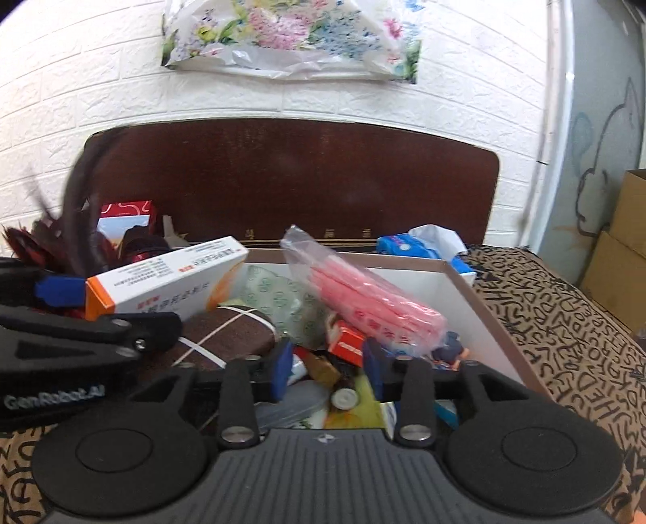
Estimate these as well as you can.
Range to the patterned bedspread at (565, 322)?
Estimated at 13.4 inches.

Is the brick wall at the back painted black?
No, the brick wall is white.

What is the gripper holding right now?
The gripper doesn't appear to be holding anything.

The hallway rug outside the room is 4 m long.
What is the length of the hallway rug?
4 m

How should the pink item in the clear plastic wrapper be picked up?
Gently, without tearing the wrapper

